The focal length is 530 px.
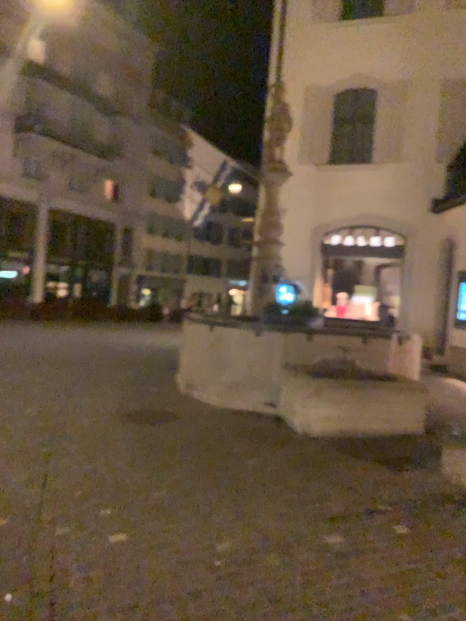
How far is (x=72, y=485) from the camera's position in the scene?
3986 millimetres

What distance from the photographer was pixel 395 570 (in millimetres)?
3004

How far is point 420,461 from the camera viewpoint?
4.90 m

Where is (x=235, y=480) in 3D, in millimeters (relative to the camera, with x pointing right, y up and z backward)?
(27, -1425, -4238)

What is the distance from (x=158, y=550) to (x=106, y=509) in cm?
67

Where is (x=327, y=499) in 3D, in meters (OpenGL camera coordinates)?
(0.72, -1.47, -3.93)

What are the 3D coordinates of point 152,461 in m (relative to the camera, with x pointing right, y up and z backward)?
(-0.69, -1.37, -4.58)

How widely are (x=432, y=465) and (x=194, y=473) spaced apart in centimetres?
217

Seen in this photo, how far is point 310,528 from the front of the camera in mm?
3443

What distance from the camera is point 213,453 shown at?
4.84 m

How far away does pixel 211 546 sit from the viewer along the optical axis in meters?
3.16

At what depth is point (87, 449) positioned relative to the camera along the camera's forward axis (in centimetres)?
472

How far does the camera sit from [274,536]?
332 centimetres

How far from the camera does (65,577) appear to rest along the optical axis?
9.18 ft
